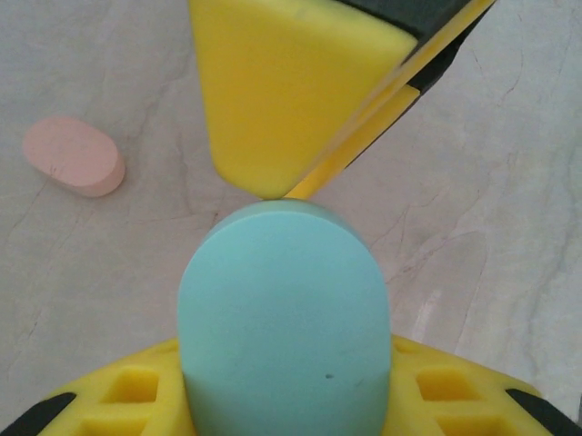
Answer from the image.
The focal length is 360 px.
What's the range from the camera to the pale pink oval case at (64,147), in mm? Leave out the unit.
218
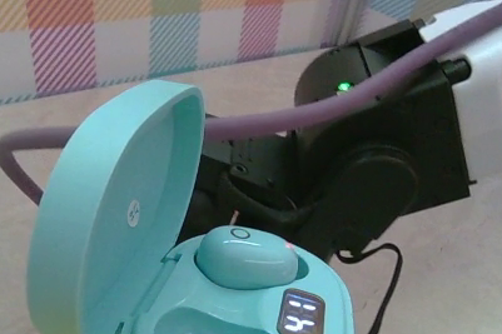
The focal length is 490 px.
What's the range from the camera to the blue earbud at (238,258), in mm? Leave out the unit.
96
